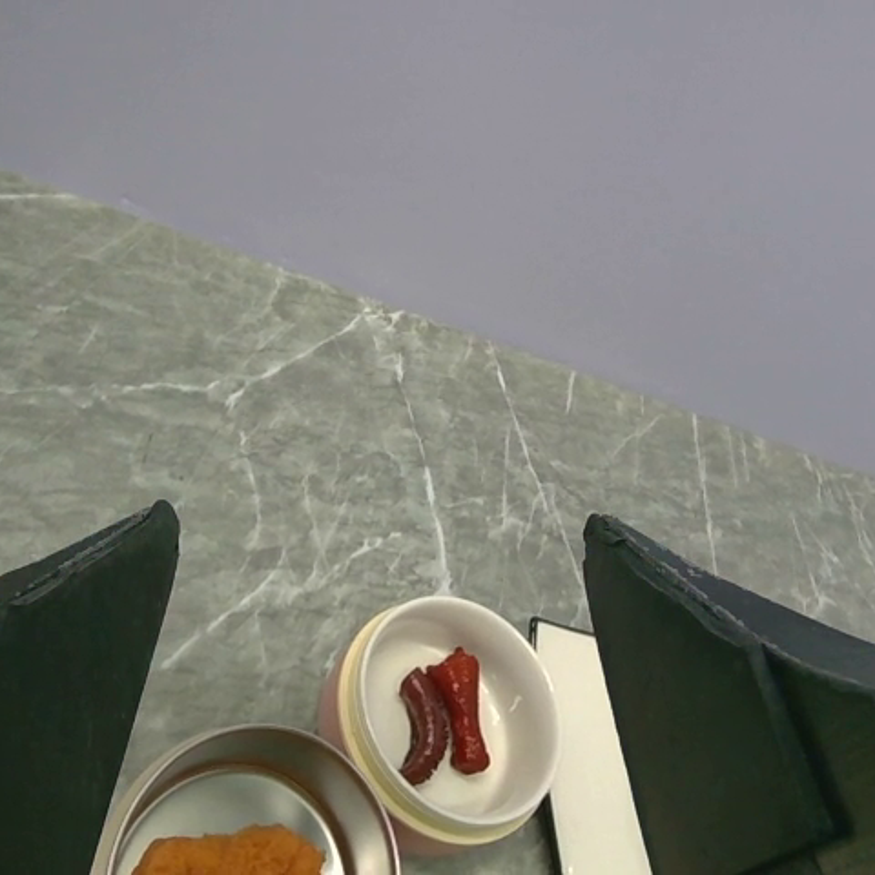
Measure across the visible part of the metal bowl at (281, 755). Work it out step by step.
Actual size ~ 10.2 cm
Edge pixels: (124, 800), (378, 800)
Apparent size = 378 - 124 = 254 px
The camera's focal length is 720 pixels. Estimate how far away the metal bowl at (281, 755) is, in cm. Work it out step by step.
Distance = focal length * actual size / apparent size = 720 * 10.2 / 254 = 28.9 cm
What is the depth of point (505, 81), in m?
0.486
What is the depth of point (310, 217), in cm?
54.8
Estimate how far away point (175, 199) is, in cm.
52.9
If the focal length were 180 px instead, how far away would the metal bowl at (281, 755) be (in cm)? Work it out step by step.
Distance = focal length * actual size / apparent size = 180 * 10.2 / 254 = 7.2 cm
